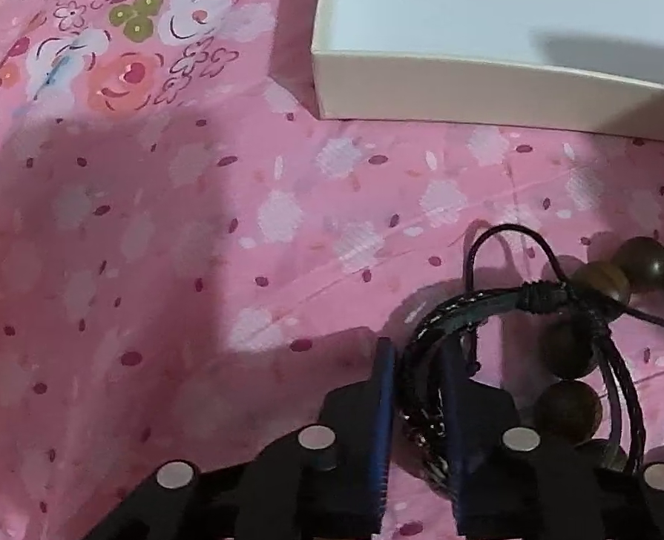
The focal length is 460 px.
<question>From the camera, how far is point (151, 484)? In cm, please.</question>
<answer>7.0</answer>
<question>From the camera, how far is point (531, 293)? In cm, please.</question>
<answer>12.3</answer>
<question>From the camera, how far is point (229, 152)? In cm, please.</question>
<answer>14.6</answer>
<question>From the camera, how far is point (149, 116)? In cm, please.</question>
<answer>15.4</answer>
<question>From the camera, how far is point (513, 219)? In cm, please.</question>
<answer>13.9</answer>
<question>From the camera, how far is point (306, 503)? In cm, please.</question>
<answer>6.8</answer>
